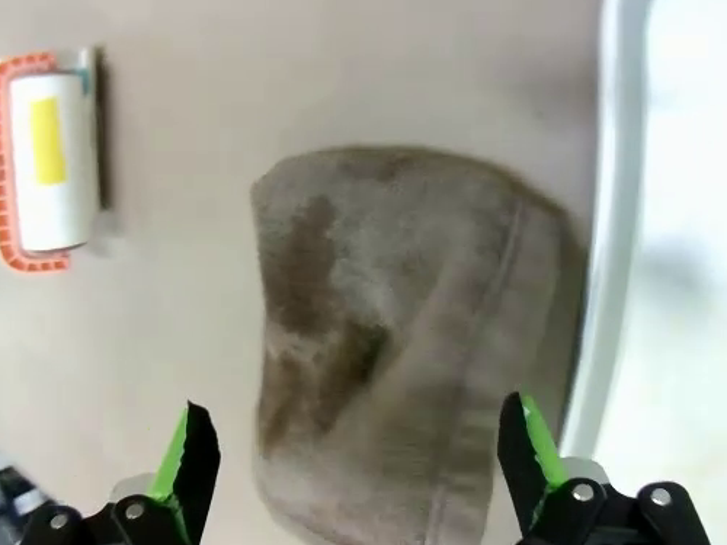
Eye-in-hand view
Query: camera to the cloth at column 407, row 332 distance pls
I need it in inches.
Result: 7.7 in.
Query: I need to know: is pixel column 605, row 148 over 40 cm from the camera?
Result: No.
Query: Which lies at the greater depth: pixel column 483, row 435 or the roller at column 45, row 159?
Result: The roller at column 45, row 159.
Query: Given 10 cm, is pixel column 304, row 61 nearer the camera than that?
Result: No.
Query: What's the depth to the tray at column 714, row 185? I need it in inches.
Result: 6.4 in.
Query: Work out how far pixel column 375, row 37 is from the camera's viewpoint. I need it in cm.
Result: 21.1 cm.
